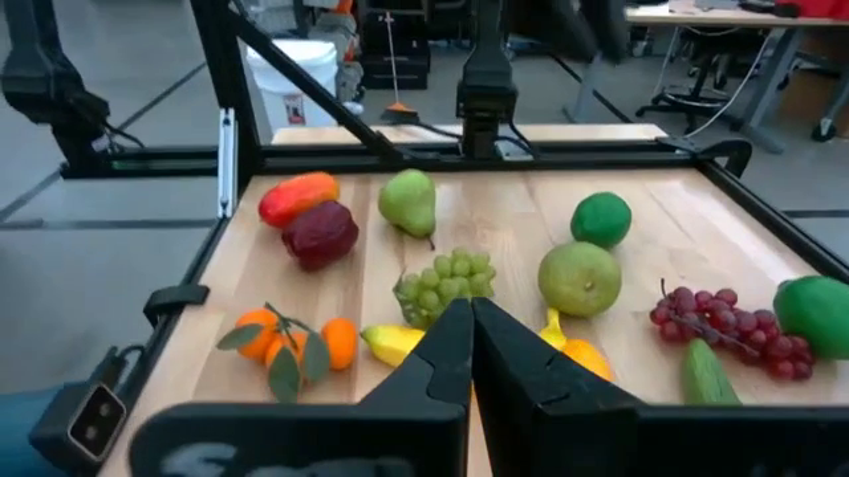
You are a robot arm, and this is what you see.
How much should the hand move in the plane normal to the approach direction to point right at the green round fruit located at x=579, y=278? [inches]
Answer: 5.3 to the right, 4.8 down
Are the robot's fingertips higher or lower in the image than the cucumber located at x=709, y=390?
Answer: higher
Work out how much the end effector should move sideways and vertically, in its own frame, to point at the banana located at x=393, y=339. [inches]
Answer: 1.6 to the left, 6.3 down
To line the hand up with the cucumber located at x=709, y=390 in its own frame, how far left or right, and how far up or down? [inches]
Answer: 8.4 to the right, 6.8 down
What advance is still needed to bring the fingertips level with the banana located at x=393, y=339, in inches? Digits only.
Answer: 9.0
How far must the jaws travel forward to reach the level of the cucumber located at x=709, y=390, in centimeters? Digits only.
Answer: 17.8
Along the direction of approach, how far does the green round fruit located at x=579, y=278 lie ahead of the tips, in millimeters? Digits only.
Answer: 273
